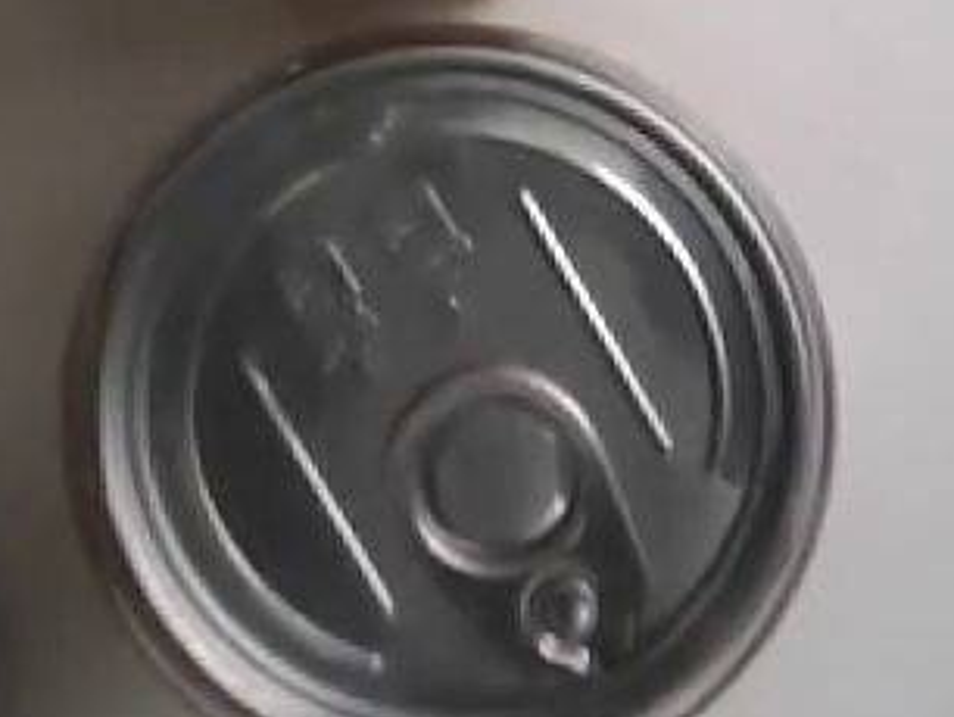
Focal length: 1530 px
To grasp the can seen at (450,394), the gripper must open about 7.4cm.
